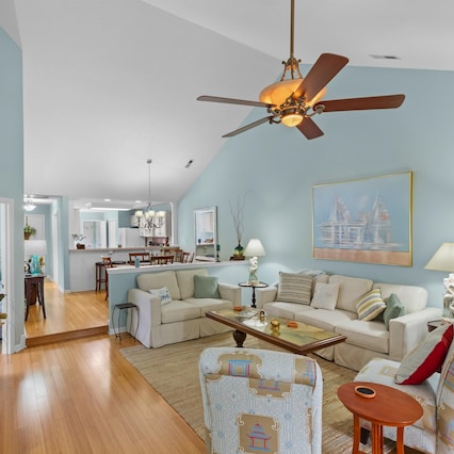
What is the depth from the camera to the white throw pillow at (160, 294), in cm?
469.9
